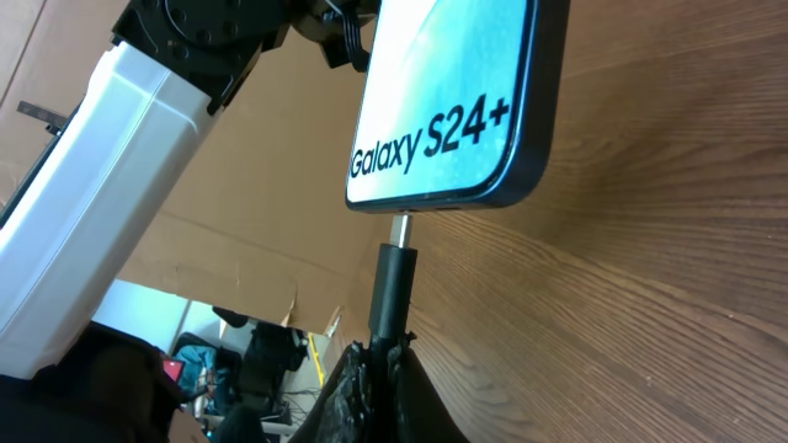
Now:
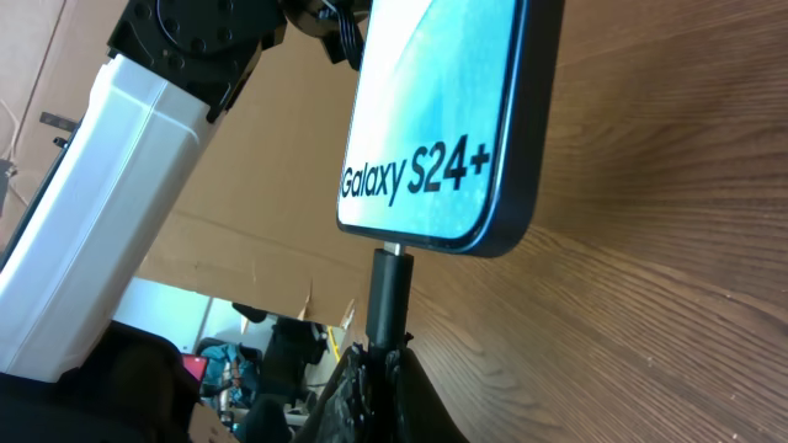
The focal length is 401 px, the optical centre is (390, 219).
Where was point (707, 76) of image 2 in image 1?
[709, 95]
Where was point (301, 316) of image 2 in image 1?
[284, 322]
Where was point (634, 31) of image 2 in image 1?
[635, 48]
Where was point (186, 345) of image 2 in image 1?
[162, 347]
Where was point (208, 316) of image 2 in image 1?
[185, 320]
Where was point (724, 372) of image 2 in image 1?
[727, 394]
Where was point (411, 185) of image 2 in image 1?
moved
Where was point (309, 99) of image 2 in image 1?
[303, 101]
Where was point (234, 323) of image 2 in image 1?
[212, 327]
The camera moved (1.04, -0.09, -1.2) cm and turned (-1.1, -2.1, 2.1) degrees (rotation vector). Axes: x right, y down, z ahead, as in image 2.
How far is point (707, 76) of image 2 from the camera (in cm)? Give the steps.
Match in image 1: (709, 95)
Lens distortion: small
Corrected for the turn = (709, 95) rotated by (1.1, 2.1, -2.1) degrees = (731, 70)
Disparity in x = 731 − 707 = 24 px
Pixels from centre = 731 − 390 = 341 px
Depth = (focal length × move right − pixels from centre × move ahead) / disparity = (401 × 1.04 − 341 × (-1.2)) / 24 = (417.04 − (-409.2)) / 24 = 826.24 / 24 = 34.4 cm
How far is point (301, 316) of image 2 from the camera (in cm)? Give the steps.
Match in image 1: (284, 322)
Lens distortion: small
Corrected for the turn = (284, 322) rotated by (1.1, 2.1, -2.1) degrees = (304, 316)
Disparity in x = 304 − 301 = 3 px, too small to triangulate
Estimated depth ≈ 87.4 cm
